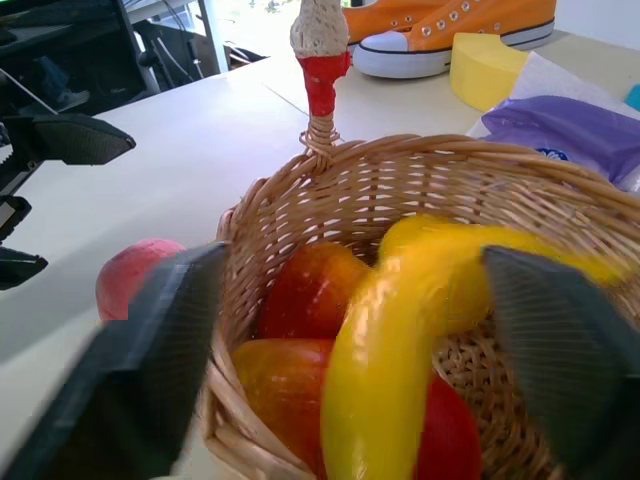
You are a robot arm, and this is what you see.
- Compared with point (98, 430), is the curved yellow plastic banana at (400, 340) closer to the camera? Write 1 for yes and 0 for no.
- 0
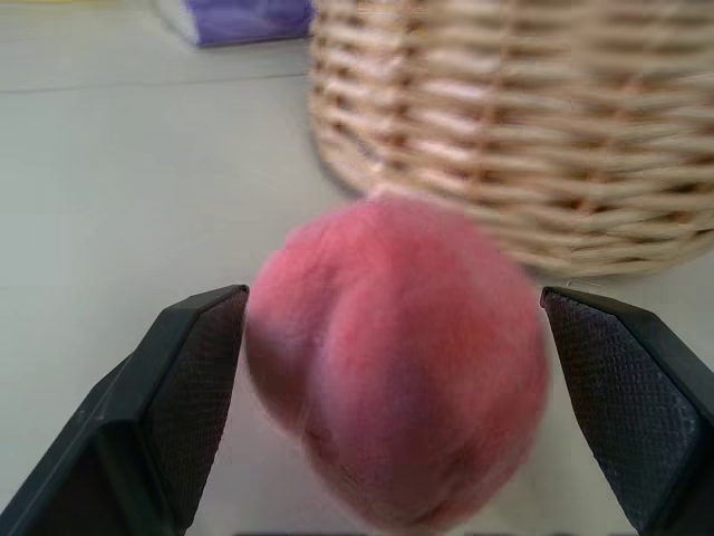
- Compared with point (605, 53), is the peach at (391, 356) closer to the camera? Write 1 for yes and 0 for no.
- 1
